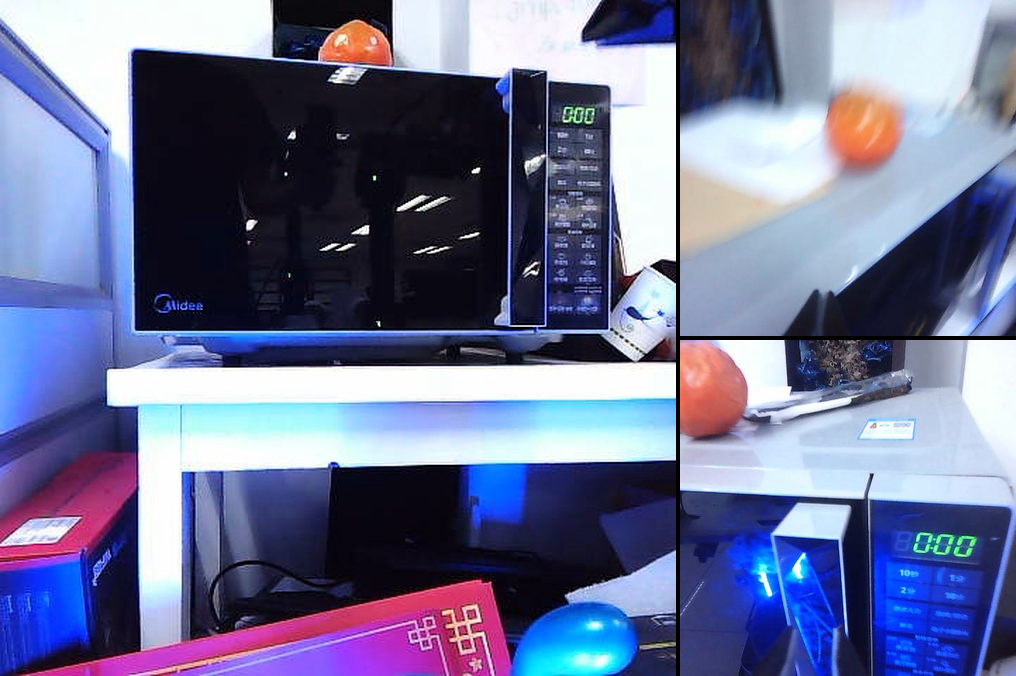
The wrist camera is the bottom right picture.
<question>Give me the depth of the spot at pixel (1013, 652). Report lengths in metres. Roughly is fine. Answer in a sentence.</question>
<answer>The depth of the spot at pixel (1013, 652) is 0.33 metres.</answer>
<question>Would you say the spot at pixel (972, 485) lies more than 0.4 metres from where the camera is?</question>
<answer>No.</answer>
<question>Let me know the depth of the spot at pixel (979, 582). Report lengths in metres. Roughly is fine. Answer in a sentence.</question>
<answer>The picture puts the spot at pixel (979, 582) at a depth of 0.19 metres.</answer>
<question>Looking at this photo, is the dark plastic packet @ (827, 396) or the orange @ (696, 387) farther from where the picture was taken? Answer in a sentence.</question>
<answer>Comparing the dark plastic packet @ (827, 396) with the orange @ (696, 387), the object at greater depth is the dark plastic packet.</answer>
<question>Depth of the spot at pixel (825, 367) from the viewer (metres)? Roughly is fine. Answer in a sentence.</question>
<answer>From the viewpoint of this photo, the spot at pixel (825, 367) is 0.61 metres away.</answer>
